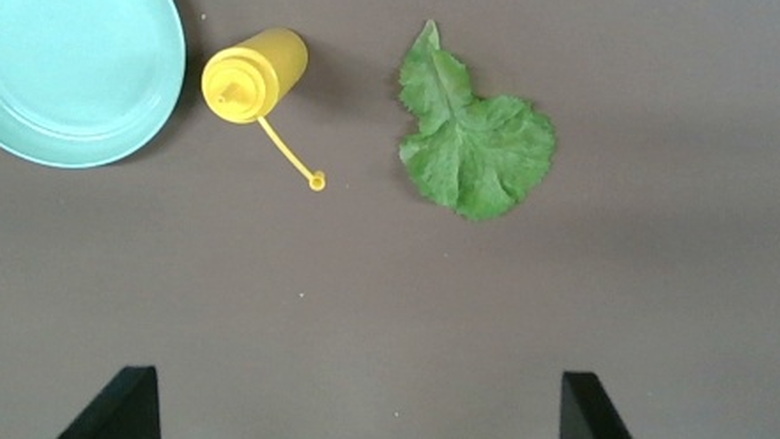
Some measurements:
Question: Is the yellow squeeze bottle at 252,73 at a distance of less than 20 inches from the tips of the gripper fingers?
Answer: Yes

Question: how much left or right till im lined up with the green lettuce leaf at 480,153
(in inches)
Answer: The lateral move that lines the hand up with the green lettuce leaf at 480,153 is 2.8 inches right.

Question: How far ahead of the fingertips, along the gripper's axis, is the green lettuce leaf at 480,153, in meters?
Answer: The forward distance from the fingertips along the tool axis to the green lettuce leaf at 480,153 is 0.406 meters.

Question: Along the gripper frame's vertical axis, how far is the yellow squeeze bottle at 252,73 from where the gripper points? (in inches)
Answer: The gripper's vertical error to the yellow squeeze bottle at 252,73, expressed in its own frame, is 2.7 inches up.

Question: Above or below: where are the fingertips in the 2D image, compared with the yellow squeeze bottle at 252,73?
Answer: In the 2D image, the fingertips are below the yellow squeeze bottle at 252,73.

